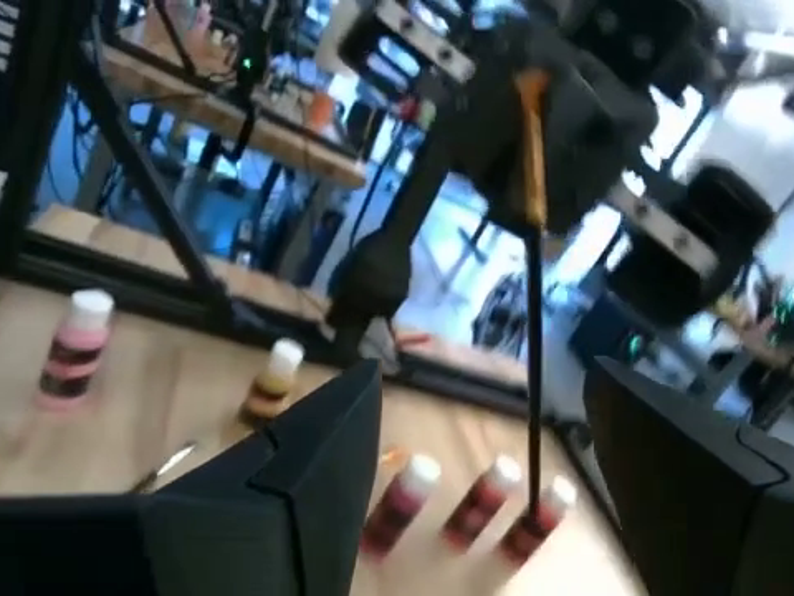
Prompt: What's the forward offset of the magenta bottle @ (81, 333) from the fingertips along the tool axis?
a. 265 mm b. 535 mm
Response: a. 265 mm

Prompt: By how much, and which way, is the magenta bottle @ (81, 333) off to the side of the gripper?
a. 283 mm to the right b. 283 mm to the left
Response: b. 283 mm to the left

